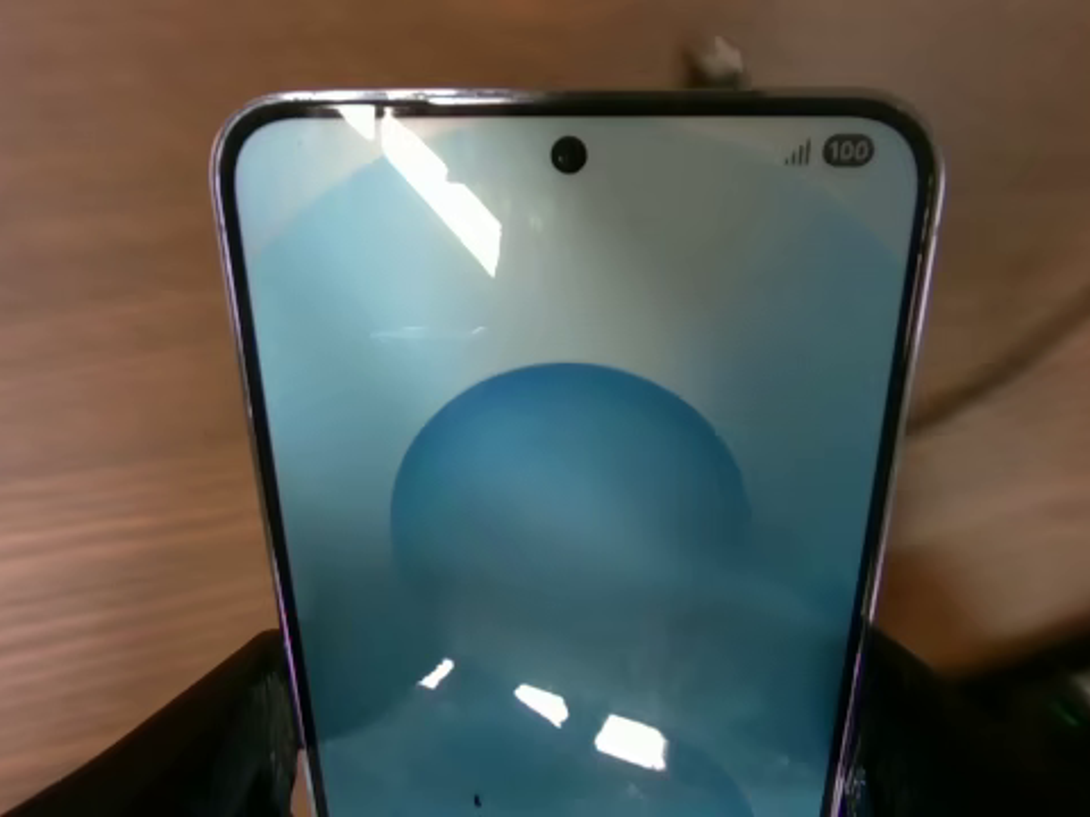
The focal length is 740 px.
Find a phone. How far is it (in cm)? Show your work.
Pixel: (577, 287)
Edge pixels: (255, 453), (893, 453)
Apparent span = 893 − 255 = 638 px
Physical span ≈ 6.9 cm
Distance = focal length × physical span ÷ apparent span = 740 × 6.9 ÷ 638 = 8.0 cm
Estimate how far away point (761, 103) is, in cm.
6.8
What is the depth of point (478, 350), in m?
0.076
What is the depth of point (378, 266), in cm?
7.2
